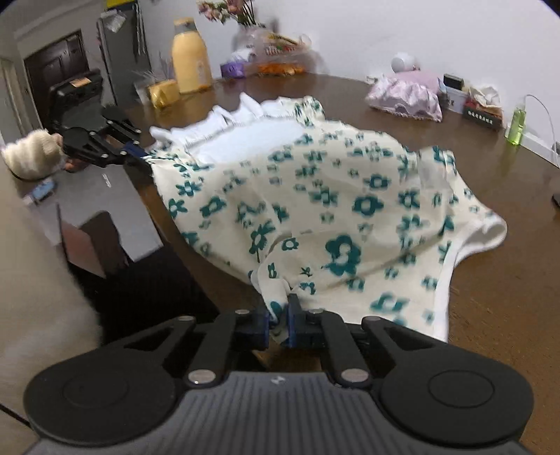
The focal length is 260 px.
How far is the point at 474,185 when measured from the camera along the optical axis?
289 millimetres

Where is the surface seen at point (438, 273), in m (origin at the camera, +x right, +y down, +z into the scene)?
(0.129, 0.028, 0.186)

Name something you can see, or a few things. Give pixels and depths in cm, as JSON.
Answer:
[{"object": "flowered garment", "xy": [315, 196], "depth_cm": 26.7}]

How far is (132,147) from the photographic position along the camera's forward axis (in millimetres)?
302

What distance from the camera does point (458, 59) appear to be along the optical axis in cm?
46.0

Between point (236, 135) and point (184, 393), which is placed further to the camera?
point (236, 135)

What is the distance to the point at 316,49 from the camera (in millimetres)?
803

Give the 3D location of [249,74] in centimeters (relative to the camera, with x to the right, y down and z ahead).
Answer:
(-13.6, -67.6, 91.0)

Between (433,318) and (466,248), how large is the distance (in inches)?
3.82

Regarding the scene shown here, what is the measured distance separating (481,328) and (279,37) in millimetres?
1047

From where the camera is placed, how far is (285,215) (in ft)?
0.815

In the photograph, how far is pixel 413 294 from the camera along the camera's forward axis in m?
0.165

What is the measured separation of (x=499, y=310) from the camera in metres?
0.162

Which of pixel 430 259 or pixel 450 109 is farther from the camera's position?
pixel 450 109

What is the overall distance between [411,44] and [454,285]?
74.7 cm

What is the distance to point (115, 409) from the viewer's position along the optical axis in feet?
0.128

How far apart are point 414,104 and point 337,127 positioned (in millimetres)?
207

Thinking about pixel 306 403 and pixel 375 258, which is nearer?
pixel 306 403
